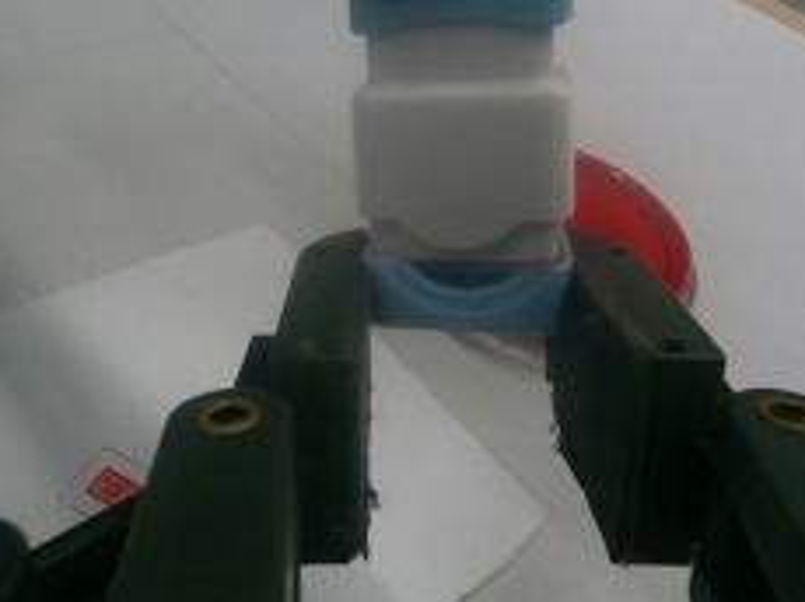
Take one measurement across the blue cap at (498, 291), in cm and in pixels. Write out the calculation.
Actual span ≈ 2.2 cm
Edge pixels: (374, 283), (566, 296)
Span in pixels = √((566 − 374)² + (296 − 283)²) = 192 px
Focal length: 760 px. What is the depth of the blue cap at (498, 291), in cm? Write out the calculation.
Depth = focal length × actual span ÷ span in pixels = 760 × 2.2 ÷ 192 = 8.7 cm
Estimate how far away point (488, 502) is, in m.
0.156
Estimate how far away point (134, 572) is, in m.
0.050
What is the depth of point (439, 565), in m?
0.144
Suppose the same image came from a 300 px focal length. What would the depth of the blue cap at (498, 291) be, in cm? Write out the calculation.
Depth = focal length × actual span ÷ span in pixels = 300 × 2.2 ÷ 192 = 3.4 cm
